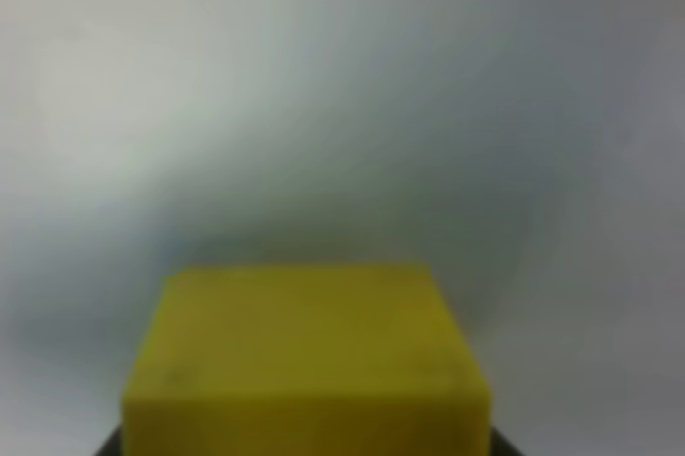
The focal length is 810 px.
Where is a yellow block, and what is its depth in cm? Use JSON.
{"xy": [307, 402], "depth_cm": 9.6}
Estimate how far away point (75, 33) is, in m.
0.12
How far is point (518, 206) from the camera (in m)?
0.13
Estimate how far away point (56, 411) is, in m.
0.15
